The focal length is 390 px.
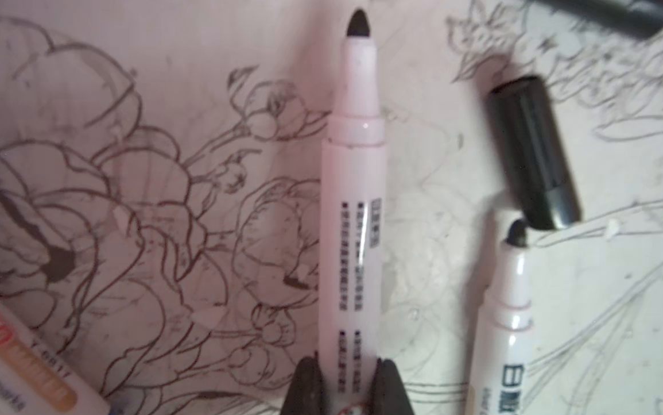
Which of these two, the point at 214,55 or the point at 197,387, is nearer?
the point at 214,55

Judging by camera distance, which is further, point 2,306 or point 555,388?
point 555,388

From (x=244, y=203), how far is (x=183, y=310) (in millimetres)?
30

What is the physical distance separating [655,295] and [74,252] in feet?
0.527

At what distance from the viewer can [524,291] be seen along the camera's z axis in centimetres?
10.1

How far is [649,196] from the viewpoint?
0.355ft

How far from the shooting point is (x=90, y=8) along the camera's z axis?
0.079 meters

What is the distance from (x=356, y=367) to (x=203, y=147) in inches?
2.23

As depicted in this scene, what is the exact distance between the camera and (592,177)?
0.342ft

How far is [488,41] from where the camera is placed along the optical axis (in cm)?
9.0

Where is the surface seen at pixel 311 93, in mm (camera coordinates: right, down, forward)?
(-5, -25, 89)

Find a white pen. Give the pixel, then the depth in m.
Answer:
(353, 213), 0.078 m

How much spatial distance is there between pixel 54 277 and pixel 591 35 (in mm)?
142

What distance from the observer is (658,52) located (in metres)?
0.096

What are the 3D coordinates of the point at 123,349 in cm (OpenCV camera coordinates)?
(-5.1, 3.2, 10.2)

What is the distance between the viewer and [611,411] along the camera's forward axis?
0.420ft

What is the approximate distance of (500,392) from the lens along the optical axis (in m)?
0.110

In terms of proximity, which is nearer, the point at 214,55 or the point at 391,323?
the point at 214,55
